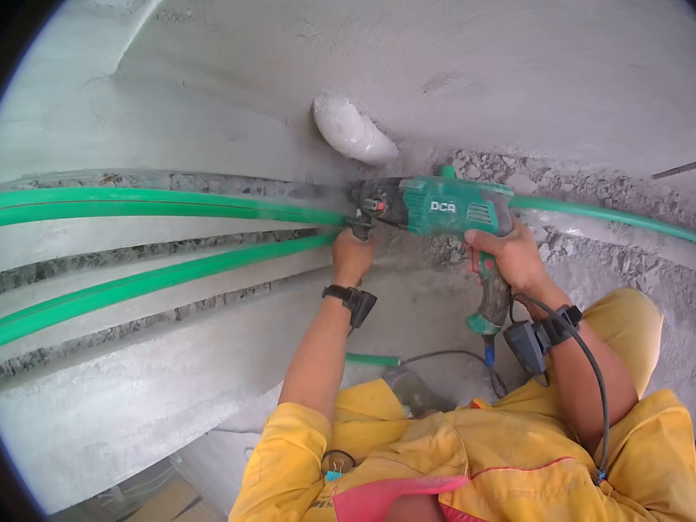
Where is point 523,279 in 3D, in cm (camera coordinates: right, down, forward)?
(20.1, 2.0, 26.0)

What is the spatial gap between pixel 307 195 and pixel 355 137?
23.3 centimetres

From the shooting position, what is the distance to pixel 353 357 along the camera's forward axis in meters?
0.75

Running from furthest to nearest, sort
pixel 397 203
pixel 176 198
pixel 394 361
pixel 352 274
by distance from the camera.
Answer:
pixel 394 361 > pixel 352 274 > pixel 397 203 > pixel 176 198

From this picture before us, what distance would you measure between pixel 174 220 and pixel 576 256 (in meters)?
0.80

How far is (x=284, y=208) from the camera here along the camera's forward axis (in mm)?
369

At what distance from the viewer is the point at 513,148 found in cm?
45.3

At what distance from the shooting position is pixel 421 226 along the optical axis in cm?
37.9

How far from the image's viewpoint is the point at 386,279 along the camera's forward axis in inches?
25.78

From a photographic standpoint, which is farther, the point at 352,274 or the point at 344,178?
the point at 344,178

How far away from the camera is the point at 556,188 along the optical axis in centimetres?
46.5

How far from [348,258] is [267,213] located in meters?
0.17

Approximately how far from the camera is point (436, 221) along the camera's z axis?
1.161ft

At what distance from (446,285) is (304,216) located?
13.83 inches

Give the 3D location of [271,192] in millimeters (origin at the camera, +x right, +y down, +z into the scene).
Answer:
(-162, -143, 534)

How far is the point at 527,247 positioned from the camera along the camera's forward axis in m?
0.26

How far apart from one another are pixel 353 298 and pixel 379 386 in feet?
0.72

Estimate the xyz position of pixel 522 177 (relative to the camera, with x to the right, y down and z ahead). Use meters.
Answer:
(0.373, -0.187, 0.472)

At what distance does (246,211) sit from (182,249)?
0.492 feet

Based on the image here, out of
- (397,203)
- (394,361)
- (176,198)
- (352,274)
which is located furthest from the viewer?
(394,361)

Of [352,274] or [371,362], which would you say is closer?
[352,274]

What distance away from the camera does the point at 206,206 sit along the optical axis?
28.6 cm
